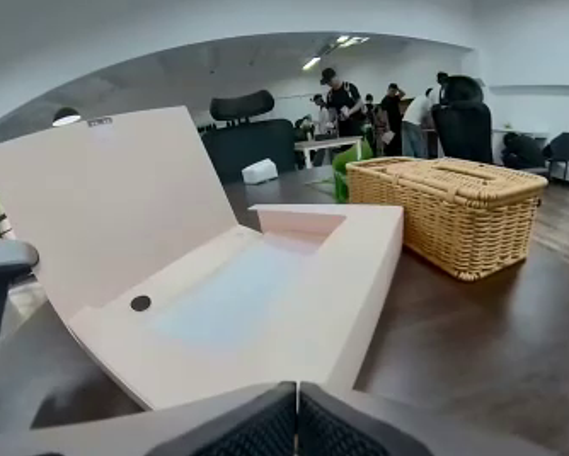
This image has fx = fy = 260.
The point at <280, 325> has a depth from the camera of 14.8 cm.
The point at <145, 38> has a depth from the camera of 242.2 cm.
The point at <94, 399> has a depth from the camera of 16.8 cm.
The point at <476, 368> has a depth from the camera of 14.1 cm.
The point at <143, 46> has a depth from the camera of 244.7 cm.
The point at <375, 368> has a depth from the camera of 16.8 cm.
